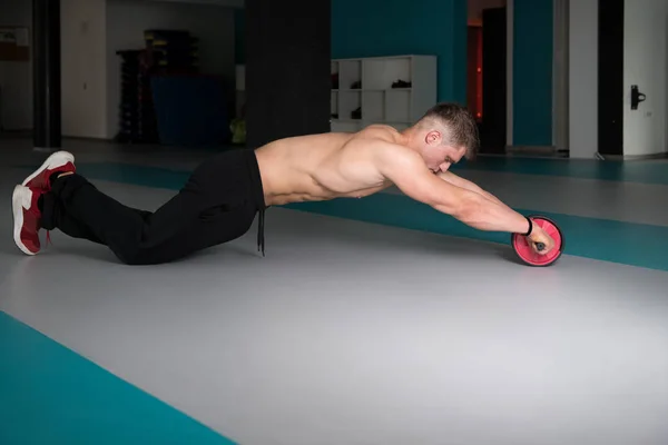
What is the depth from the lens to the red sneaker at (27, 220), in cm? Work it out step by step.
Opposite edges: (26, 186), (26, 254)
Real size across the view: about 31.5 cm
Apparent size = 254 - 186 = 68 px
Focal length: about 920 px
Depth = focal length * real size / apparent size = 920 * 31.5 / 68 = 426.2 cm
